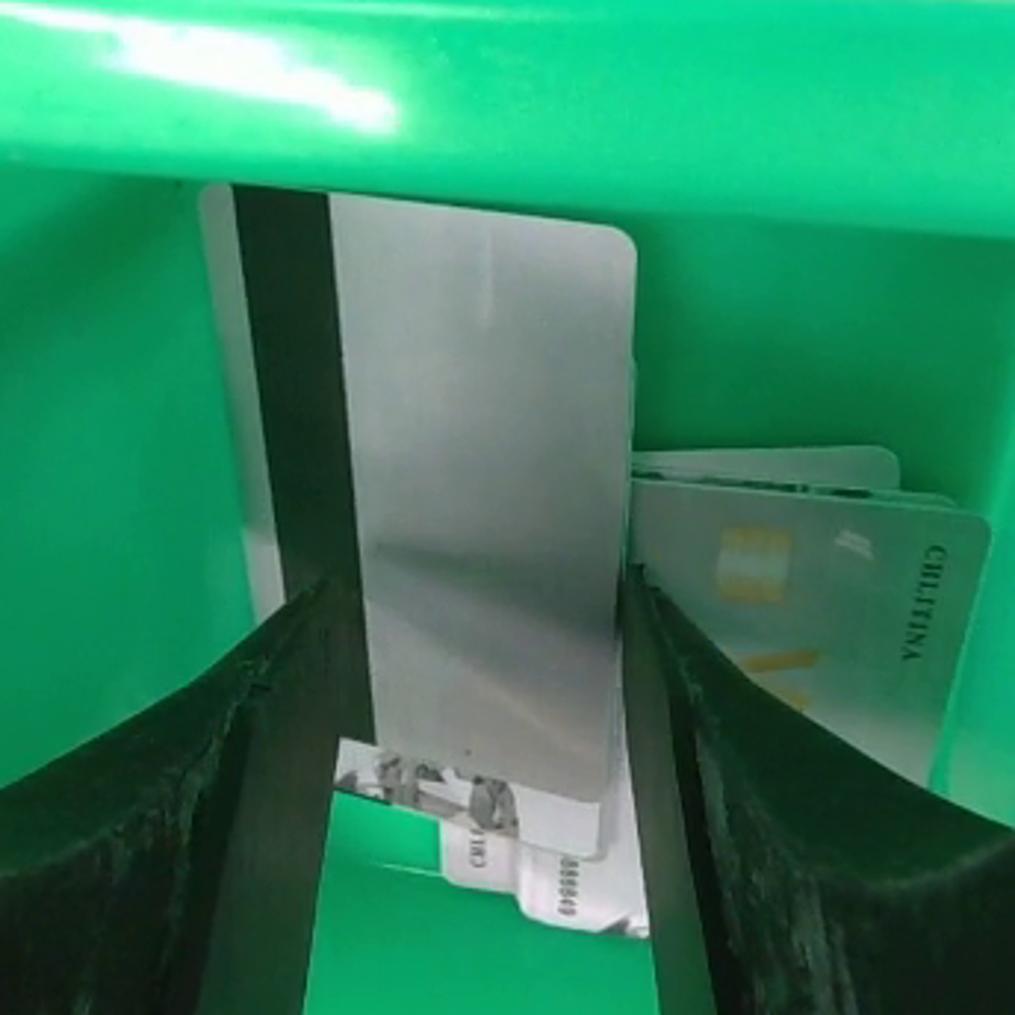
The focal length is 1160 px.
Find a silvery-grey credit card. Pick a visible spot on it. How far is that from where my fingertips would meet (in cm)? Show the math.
Where the fingertips would meet: pixel (479, 611), depth ≈ 14.9 cm
Silvery-grey credit card: pixel (836, 597), depth ≈ 14.5 cm
Forward = object depth − fingertip depth = 14.5 − 14.9 = -0.4 cm
Right of the fingertips ≈ 4.5 cm
Down from the fingertips ≈ -0.2 cm
Total distance = √(forward² + right² + down²) = √((-0.4)² + 4.5² + (-0.2)²) = 4.5 cm
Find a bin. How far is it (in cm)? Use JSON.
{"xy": [830, 193], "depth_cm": 5.0}
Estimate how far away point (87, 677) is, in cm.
12.4
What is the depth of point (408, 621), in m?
0.16
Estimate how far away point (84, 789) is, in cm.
8.4
